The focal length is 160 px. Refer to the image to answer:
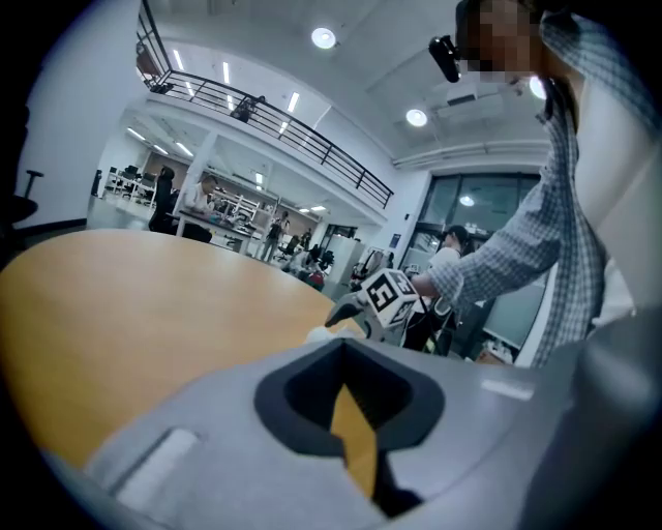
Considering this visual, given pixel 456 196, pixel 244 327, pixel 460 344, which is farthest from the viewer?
pixel 456 196

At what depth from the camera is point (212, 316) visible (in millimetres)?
241

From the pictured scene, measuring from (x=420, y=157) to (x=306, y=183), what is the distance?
9.604 feet

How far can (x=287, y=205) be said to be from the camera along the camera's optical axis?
16.266 feet

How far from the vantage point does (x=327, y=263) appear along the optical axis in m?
4.580

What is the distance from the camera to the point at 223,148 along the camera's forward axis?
2.555 m

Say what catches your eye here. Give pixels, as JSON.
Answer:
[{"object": "table", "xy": [124, 301]}]

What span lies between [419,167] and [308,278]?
3967 millimetres

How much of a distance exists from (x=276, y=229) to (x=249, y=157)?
1741 millimetres

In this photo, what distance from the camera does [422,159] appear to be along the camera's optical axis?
10.509 ft

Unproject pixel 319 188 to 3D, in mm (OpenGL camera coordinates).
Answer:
(-336, 1697, -3386)

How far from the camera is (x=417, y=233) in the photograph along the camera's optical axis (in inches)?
136.81

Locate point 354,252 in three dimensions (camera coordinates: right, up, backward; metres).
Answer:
(0.538, 0.276, -4.045)

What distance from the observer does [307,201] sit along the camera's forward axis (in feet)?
14.532

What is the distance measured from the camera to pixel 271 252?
3.487m

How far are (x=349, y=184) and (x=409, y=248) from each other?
207.7 centimetres

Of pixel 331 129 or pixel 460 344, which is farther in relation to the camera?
pixel 331 129

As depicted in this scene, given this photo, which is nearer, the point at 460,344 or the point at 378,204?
the point at 460,344
